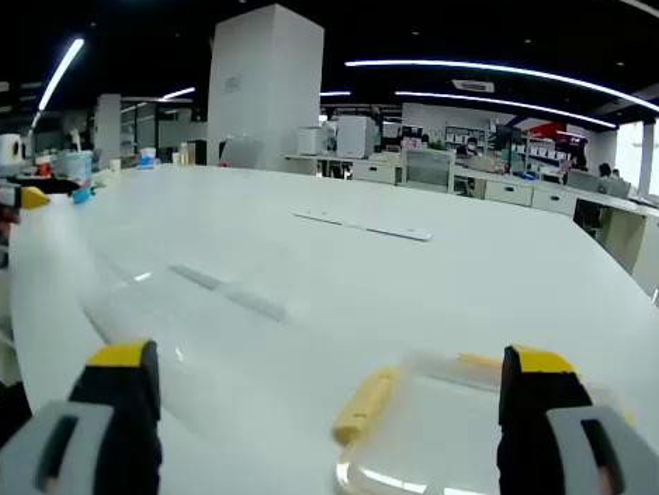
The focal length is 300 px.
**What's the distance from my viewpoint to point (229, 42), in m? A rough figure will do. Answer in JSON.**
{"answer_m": 2.95}

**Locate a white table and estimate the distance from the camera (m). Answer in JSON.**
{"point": [479, 287], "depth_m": 0.36}

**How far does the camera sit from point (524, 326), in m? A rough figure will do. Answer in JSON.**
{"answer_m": 0.26}

